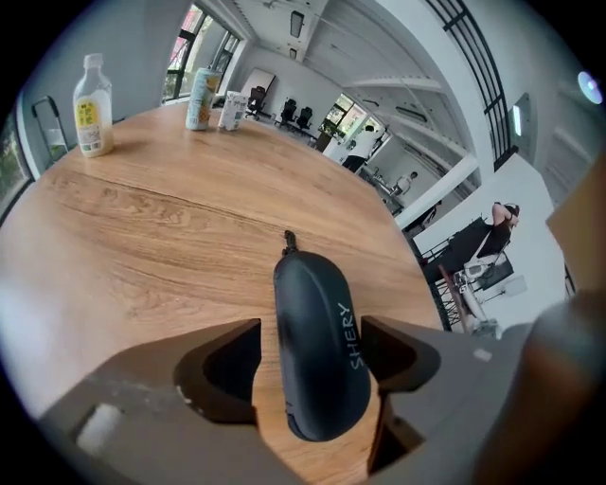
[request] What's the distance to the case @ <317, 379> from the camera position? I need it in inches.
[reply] 3
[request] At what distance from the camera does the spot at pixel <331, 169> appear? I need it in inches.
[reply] 19
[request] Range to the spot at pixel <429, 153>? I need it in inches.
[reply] 118
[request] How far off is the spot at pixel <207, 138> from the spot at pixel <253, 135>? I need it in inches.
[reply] 6
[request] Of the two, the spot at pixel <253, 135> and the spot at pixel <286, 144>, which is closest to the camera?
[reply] spot at pixel <253, 135>
